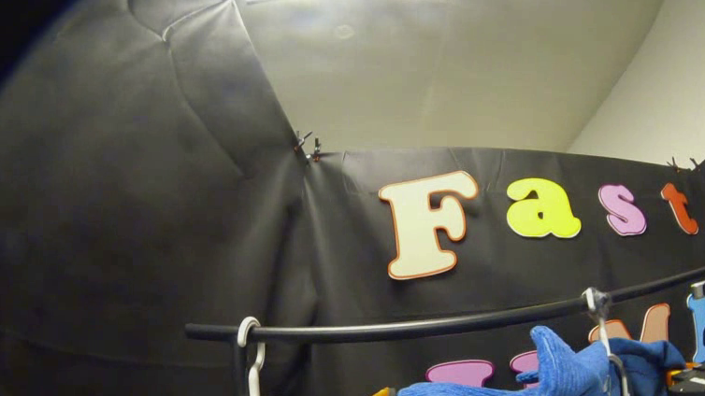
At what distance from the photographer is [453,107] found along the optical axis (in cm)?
190.1

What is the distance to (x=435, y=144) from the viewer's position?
2170 mm

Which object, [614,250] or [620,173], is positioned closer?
[614,250]

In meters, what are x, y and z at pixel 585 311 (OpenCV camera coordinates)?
(0.235, 0.123, 0.213)

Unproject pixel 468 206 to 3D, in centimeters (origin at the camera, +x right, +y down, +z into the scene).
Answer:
(31.2, 2.1, 76.3)

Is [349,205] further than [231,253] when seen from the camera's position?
Yes

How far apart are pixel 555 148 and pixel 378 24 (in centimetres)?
177.6

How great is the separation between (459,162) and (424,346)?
625mm

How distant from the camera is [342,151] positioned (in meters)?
1.007

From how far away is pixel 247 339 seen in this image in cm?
22.2

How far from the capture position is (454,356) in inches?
20.84

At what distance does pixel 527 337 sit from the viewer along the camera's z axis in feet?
1.678

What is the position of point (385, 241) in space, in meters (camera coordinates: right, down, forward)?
(0.084, 0.125, 0.747)

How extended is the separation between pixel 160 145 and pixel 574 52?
2.254 metres

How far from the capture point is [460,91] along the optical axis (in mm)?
1791

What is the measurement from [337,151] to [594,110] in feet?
6.946

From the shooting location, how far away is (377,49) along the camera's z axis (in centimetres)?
161.2

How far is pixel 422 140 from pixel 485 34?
40.23 inches

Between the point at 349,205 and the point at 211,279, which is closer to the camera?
the point at 211,279

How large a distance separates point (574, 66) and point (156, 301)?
240.7 cm

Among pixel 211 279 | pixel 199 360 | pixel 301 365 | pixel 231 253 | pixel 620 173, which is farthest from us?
pixel 620 173

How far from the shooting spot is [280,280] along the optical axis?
57.4 cm

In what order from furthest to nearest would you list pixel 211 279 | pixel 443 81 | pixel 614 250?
pixel 443 81, pixel 614 250, pixel 211 279
